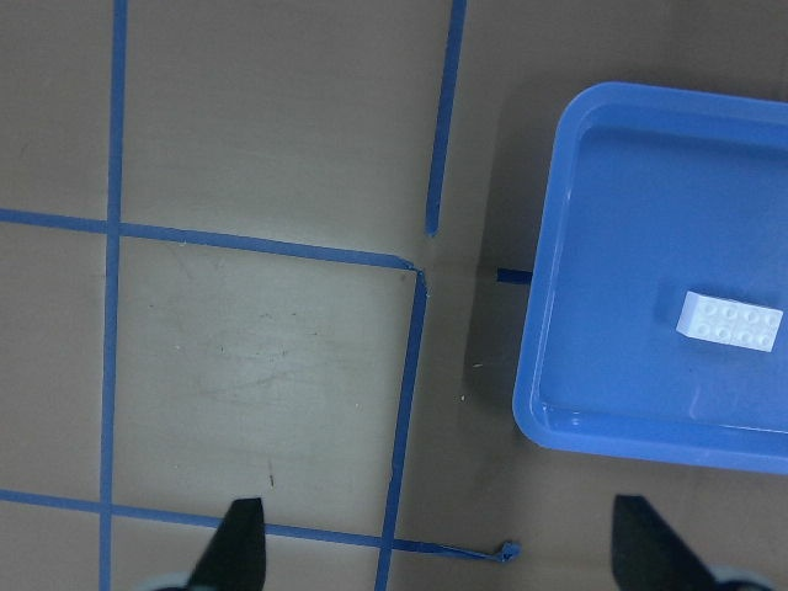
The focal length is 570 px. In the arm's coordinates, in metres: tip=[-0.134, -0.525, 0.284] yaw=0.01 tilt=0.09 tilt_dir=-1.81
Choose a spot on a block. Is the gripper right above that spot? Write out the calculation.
Block: pixel (720, 320)
Spot straight below the gripper: (421, 300)
Gap right in the image ≈ 0.222 m
Gap up in the image ≈ -0.011 m
Image right, in the arm's axes = (cos(yaw), sin(yaw)) = (cos(0.01), sin(0.01)) = (1.000, 0.010)
Image up, in the arm's axes = (-sin(yaw), cos(yaw)) = (-0.010, 1.000)
Move = gap right × image right + gap up × image up = 0.222 × (1.000, 0.010) + (-0.011) × (-0.010, 1.000) = (0.222, -0.009) m
Goal = tip + move = (-0.134, -0.525) + (0.222, -0.009) = (0.088, -0.534) m
Length of the move = √(0.222² + (-0.009)²) = 0.222 m
Lined up (within 0.02 m)? 0.222 ≥ 0.02, so no
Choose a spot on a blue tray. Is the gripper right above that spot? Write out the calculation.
Blue tray: pixel (666, 203)
Spot straight below the gripper: (421, 300)
Gap right in the image ≈ 0.184 m
Gap up in the image ≈ 0.074 m
Image right, in the arm's axes = (cos(yaw), sin(yaw)) = (cos(0.01), sin(0.01)) = (1.000, 0.010)
Image up, in the arm's axes = (-sin(yaw), cos(yaw)) = (-0.010, 1.000)
Move = gap right × image right + gap up × image up = 0.184 × (1.000, 0.010) + 0.074 × (-0.010, 1.000) = (0.183, 0.076) m
Goal = tip + move = (-0.134, -0.525) + (0.183, 0.076) = (0.049, -0.449) m
Length of the move = √(0.183² + 0.076²) = 0.198 m
Lined up (within 0.02 m)? 0.198 ≥ 0.02, so no
